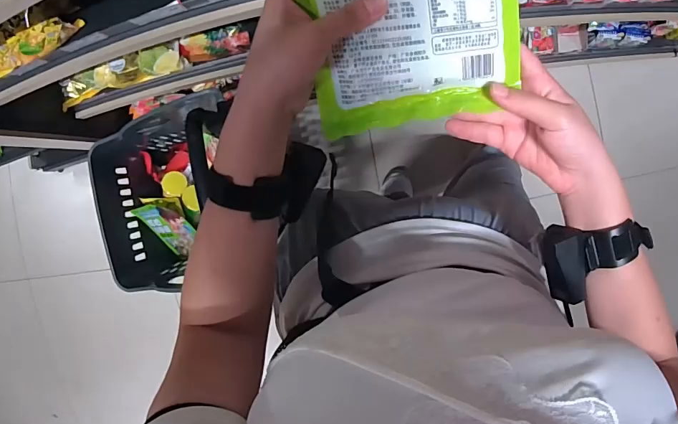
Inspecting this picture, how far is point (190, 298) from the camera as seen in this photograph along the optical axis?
36.7cm

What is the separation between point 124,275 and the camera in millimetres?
1003

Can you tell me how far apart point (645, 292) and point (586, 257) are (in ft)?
0.228

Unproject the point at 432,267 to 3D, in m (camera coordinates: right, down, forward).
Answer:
(0.080, 0.048, 0.374)

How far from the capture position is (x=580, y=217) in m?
0.340

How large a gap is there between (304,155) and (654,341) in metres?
0.369

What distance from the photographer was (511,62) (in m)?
0.326

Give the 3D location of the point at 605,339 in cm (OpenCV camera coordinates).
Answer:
(16.0, 8.2, 22.7)

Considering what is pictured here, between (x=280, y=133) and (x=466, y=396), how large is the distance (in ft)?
0.763

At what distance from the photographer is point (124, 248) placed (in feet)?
3.363

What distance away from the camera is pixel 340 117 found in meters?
0.362

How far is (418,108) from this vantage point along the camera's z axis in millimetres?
347

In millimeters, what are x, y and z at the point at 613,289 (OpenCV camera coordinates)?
(237, 72, 328)

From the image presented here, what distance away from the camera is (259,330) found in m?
0.368

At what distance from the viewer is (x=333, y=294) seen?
1.272ft

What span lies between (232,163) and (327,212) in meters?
0.204

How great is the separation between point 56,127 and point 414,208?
1.012m

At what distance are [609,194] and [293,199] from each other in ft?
0.922
